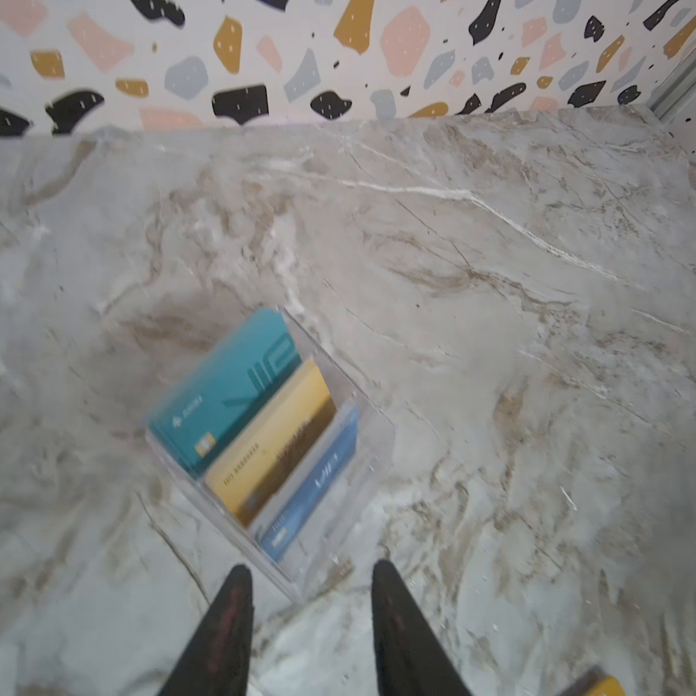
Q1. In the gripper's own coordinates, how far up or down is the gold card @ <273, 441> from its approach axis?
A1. Down: 4.1 cm.

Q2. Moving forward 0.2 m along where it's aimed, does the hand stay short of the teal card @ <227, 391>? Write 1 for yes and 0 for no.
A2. 0

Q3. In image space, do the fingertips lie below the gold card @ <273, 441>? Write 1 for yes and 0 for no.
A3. 1.

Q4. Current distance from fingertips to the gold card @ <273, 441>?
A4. 11.9 cm.

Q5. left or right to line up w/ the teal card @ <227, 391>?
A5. Left.

